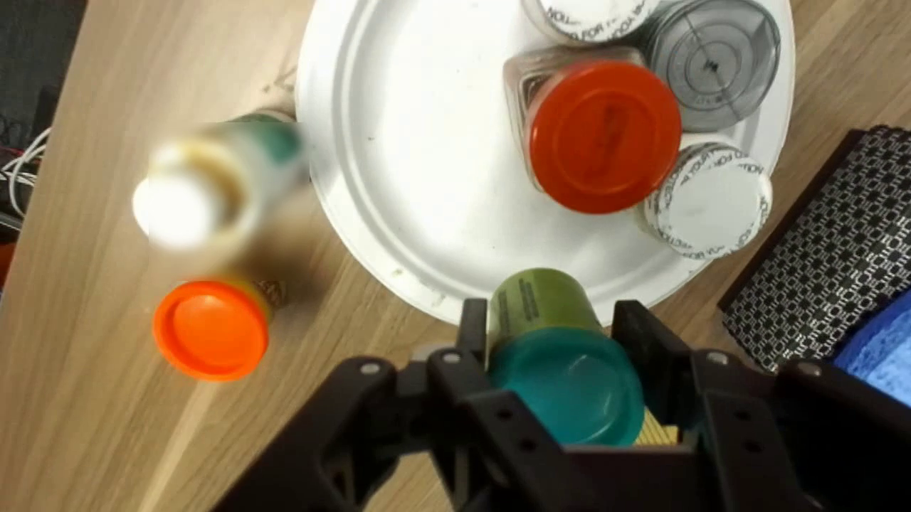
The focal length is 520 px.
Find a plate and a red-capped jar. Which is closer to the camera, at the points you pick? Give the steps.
Plate: pixel (427, 142), depth ~ 25.6 cm
Red-capped jar: pixel (605, 136), depth ~ 14.7 cm
Compare the depths: 14.7 < 25.6
Answer: red-capped jar
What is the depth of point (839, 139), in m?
0.254
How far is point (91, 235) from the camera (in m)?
0.282
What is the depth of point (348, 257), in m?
0.284
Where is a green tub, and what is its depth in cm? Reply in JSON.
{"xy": [569, 384], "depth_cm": 14.6}
